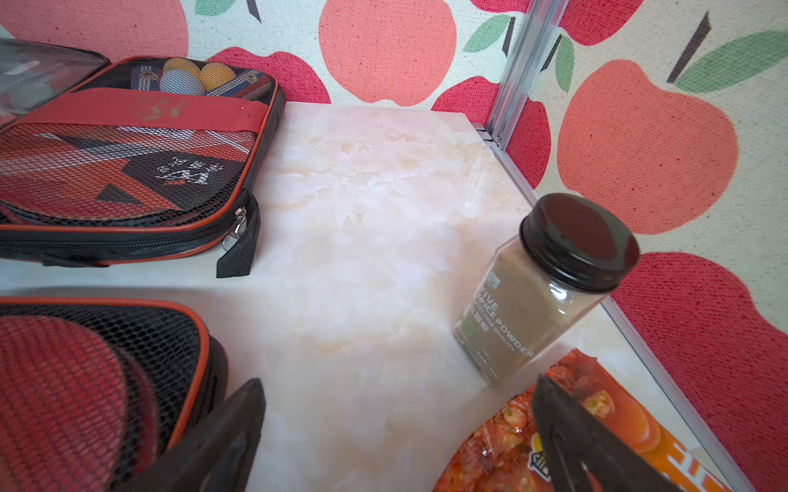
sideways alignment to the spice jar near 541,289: Right 0.06 meters
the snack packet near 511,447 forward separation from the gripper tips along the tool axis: 0.02 meters
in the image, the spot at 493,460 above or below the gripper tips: Below
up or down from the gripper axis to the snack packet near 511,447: Down
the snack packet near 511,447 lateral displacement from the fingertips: Right 0.06 meters
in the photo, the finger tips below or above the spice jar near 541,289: Below
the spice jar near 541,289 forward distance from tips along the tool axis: 0.03 meters
